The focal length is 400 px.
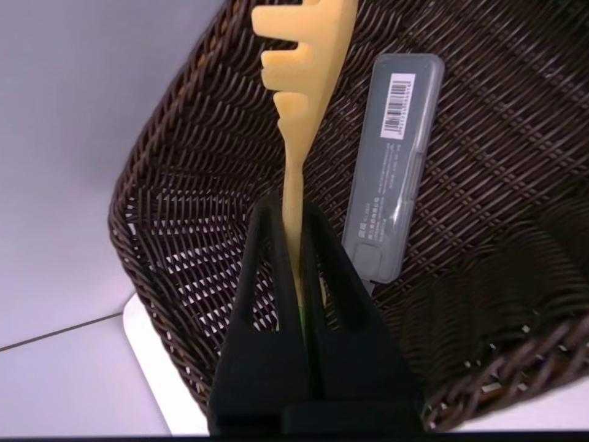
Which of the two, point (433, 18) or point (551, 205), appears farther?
point (433, 18)

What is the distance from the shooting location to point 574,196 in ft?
0.647

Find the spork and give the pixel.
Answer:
(294, 184)

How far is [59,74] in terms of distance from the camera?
0.579 ft

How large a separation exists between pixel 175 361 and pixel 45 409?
0.768ft

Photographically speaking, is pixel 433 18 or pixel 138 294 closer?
pixel 433 18

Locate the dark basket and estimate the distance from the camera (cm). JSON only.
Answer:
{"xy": [173, 153], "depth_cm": 23.2}

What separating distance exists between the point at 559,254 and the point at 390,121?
0.337ft

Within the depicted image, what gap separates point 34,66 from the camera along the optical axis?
0.167 meters

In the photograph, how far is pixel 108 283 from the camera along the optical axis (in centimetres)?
38.2

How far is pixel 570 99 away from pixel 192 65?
0.181 metres

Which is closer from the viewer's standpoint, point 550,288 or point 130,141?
point 550,288

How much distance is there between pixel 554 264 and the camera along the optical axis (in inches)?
6.45

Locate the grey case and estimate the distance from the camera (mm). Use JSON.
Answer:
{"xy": [394, 165], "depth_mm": 225}

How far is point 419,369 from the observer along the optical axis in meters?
0.173

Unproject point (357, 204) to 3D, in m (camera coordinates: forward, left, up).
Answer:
(0.236, -0.036, 0.010)

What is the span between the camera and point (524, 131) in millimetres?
207

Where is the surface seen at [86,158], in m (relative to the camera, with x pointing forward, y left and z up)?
(0.229, 0.126, 0.038)

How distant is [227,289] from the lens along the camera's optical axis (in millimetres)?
274

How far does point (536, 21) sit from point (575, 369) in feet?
0.530
